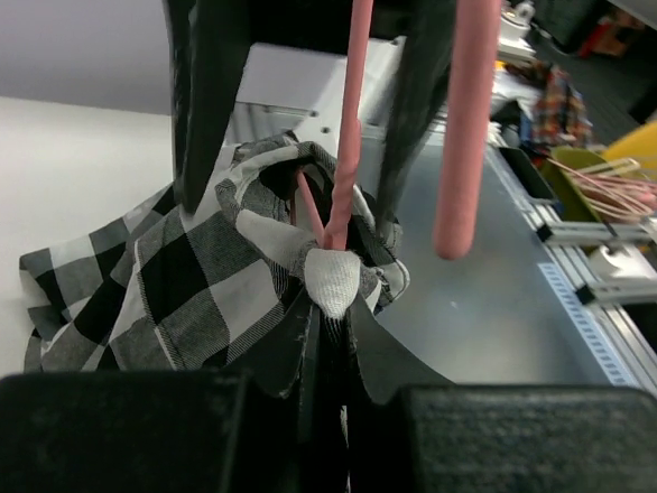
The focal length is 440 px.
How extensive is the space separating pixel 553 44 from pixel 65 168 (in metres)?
4.455

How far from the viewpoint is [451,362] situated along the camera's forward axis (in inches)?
20.71

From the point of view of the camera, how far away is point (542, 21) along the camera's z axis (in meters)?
3.949

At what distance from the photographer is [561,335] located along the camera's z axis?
24.28 inches

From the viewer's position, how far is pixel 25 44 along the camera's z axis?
1.841 feet

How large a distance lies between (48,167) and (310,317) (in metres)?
0.542

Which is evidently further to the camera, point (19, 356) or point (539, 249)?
point (539, 249)

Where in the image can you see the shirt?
[177,286]

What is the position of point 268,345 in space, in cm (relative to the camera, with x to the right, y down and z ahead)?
(-1.3, 2.1, 9.3)

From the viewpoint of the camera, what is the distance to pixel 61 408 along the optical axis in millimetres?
33

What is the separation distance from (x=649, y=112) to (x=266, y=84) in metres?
3.679

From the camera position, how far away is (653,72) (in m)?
3.723

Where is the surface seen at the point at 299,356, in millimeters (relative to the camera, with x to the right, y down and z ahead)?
(-6, 21, 86)

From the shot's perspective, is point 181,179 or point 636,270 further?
point 636,270

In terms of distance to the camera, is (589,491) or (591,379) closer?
(589,491)

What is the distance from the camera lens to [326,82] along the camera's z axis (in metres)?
0.737

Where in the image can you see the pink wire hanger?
(350, 105)

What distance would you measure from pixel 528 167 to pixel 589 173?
811 mm

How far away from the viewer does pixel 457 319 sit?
0.573m
